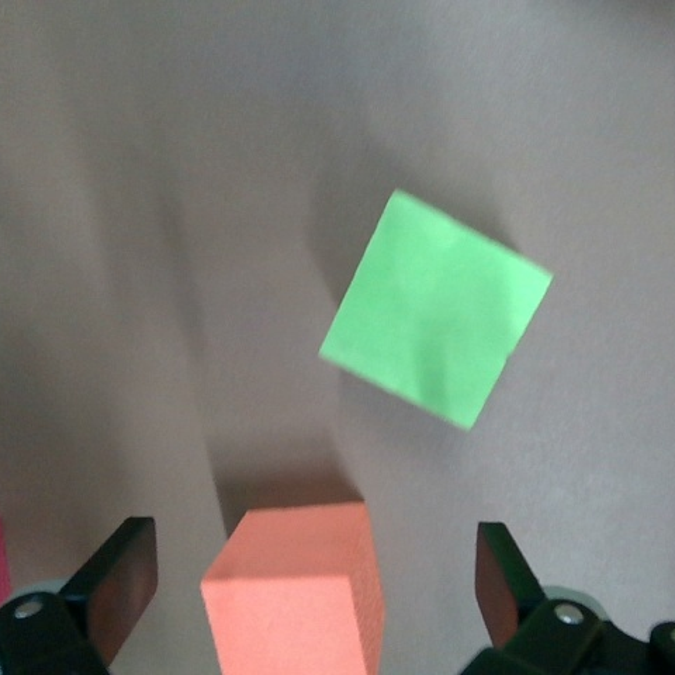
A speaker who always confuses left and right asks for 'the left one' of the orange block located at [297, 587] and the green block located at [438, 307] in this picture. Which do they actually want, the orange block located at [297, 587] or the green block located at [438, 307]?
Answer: the green block
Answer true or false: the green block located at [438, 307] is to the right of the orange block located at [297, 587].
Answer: true
